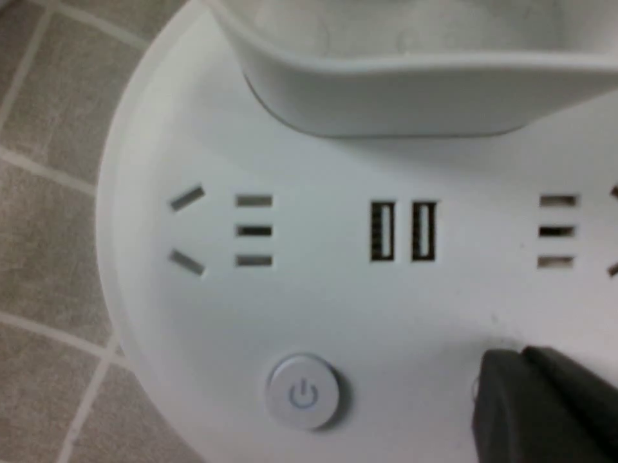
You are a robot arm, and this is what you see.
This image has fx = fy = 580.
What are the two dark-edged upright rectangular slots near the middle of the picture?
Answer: USB ports
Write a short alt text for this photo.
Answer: A round white panel with electrical outlets and other controls sits above a tiled floor.
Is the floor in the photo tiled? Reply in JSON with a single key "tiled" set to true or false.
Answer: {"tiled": true}
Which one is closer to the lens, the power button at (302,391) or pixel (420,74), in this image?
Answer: I'd say pixel (420,74).
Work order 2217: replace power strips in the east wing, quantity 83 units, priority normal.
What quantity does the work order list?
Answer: 83 units
